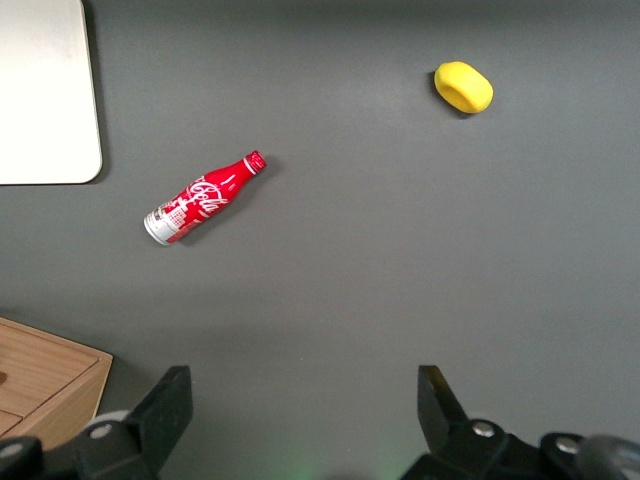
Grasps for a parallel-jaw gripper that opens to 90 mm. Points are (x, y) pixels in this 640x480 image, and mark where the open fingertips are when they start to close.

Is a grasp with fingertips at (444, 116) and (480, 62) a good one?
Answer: Yes

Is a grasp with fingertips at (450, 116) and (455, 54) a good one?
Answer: Yes

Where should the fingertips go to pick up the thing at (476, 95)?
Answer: [[441, 112], [482, 66]]

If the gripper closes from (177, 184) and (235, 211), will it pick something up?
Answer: Yes

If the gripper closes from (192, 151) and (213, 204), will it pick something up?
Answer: No

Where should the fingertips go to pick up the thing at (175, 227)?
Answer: [[193, 175], [223, 217]]

